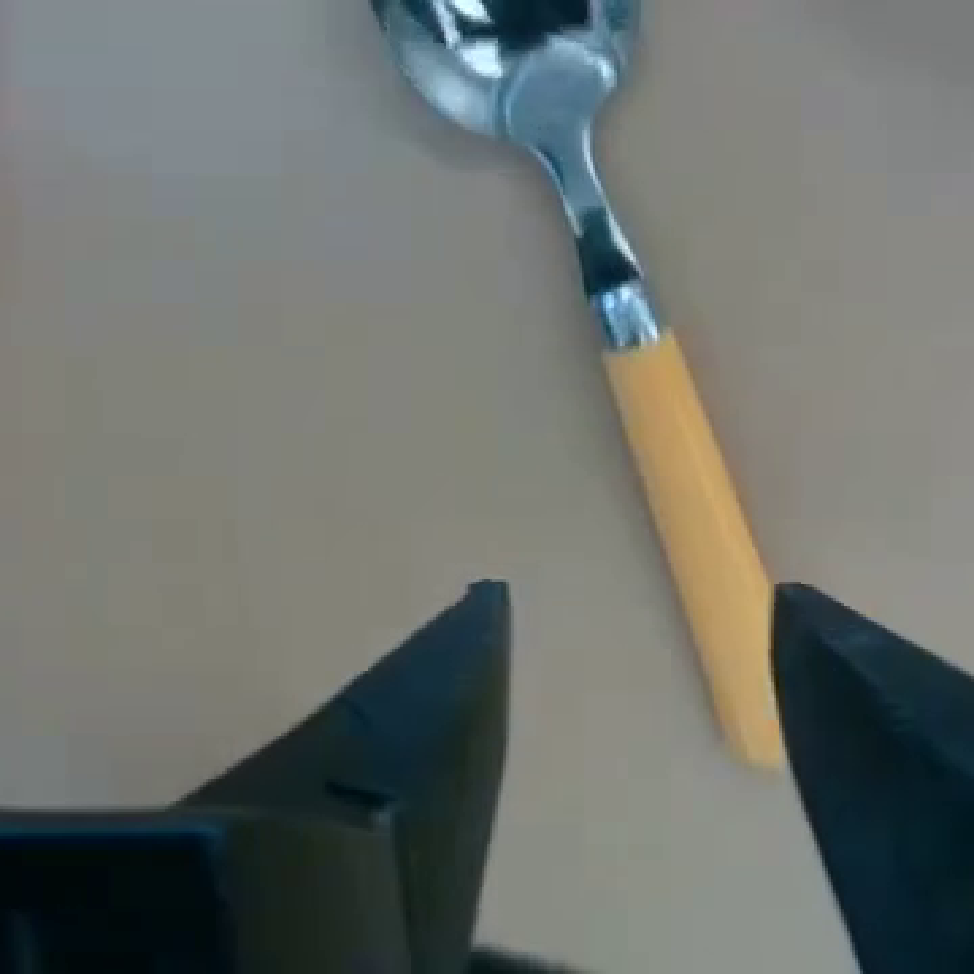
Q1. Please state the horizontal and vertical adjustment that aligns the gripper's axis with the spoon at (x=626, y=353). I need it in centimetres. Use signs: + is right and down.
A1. (-0.2, -2.1)

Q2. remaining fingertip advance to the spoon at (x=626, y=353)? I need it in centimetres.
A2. 6.6

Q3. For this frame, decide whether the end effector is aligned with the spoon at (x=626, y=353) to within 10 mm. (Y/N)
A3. N

